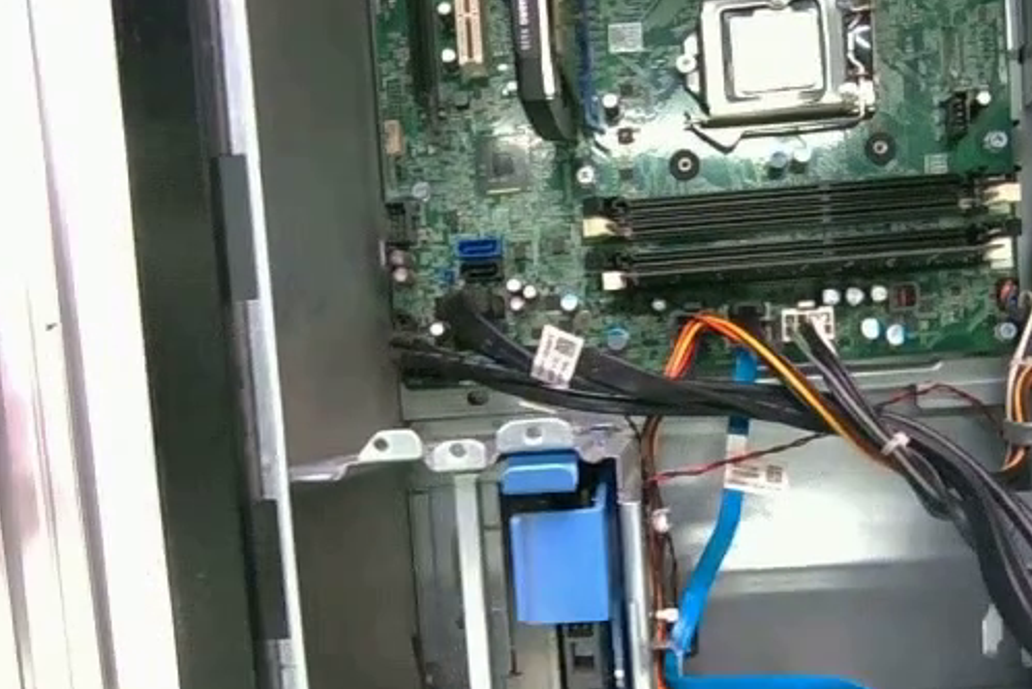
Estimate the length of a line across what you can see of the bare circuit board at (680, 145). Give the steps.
Physical span ≈ 24.3 cm
Edges: (383, 145), (1012, 145)
Apparent span = 1012 − 383 = 629 px
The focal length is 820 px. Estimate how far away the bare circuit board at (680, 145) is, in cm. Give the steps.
Depth = focal length × physical span ÷ apparent span = 820 × 24.3 ÷ 629 = 31.7 cm
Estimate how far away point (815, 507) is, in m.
0.343
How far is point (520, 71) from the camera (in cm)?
25.8
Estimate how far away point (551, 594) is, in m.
0.191
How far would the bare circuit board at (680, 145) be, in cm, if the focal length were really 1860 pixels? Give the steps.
Depth = focal length × physical span ÷ apparent span = 1860 × 24.3 ÷ 629 = 71.9 cm
